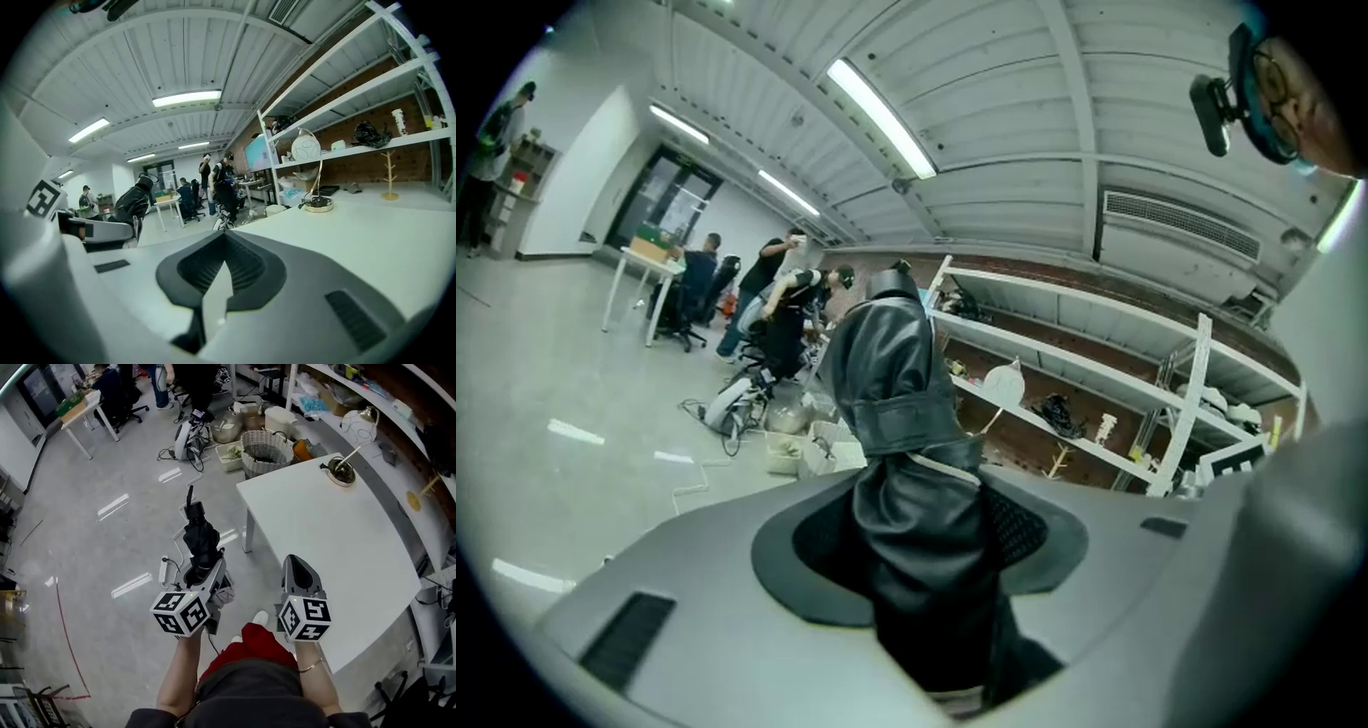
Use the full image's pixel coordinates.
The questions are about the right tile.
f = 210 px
<question>depth of the black folded cloth @ (905, 470)
I need it in m.</question>
<answer>0.10</answer>
<question>The surface at (816, 252) is how far from the camera in m?</question>
<answer>4.75</answer>
<question>what is distance of the surface at (1034, 192) to the camera
I need it in m.</question>
<answer>1.54</answer>
<question>How far is the surface at (984, 250) beyond the surface at (1004, 291) as seen from the camera in m?</question>
<answer>0.61</answer>
<question>camera to the surface at (965, 191) longer than camera to the surface at (793, 381)? Reply YES or NO.</question>
<answer>NO</answer>
<question>In this picture, how far from the camera is the surface at (806, 399) in m?</question>
<answer>1.88</answer>
